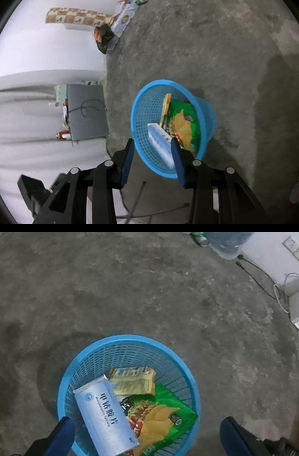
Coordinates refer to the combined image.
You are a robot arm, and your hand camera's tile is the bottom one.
the white-and-blue box at (105,418) grasp width - 6.9 cm.
straight-line distance the green chip bag at (164,418) to the gold sachet at (133,381) - 9.4 cm.
